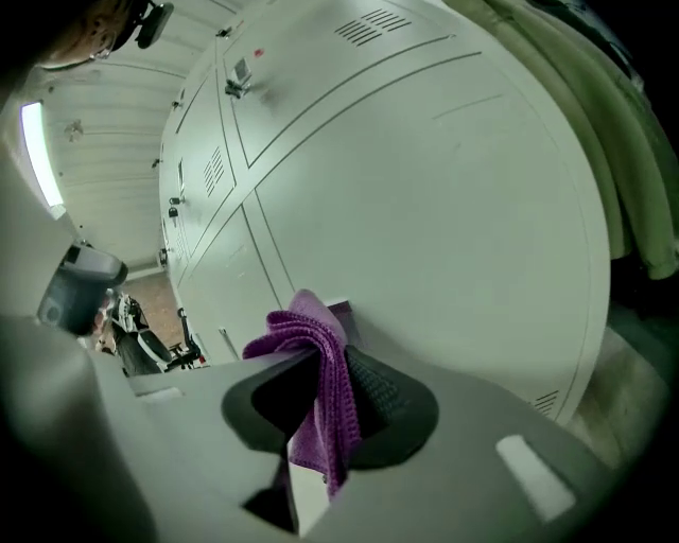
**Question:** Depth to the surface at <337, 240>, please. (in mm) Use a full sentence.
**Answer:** The camera's distance to the surface at <337, 240> comes out to 130 mm.

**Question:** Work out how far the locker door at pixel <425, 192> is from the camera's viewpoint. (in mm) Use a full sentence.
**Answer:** The locker door at pixel <425, 192> appears at a camera distance of 94 mm.

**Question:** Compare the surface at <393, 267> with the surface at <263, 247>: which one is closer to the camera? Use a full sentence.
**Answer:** Of the surface at <263, 247> and the surface at <393, 267>, the one nearer the lens is the surface at <393, 267>.

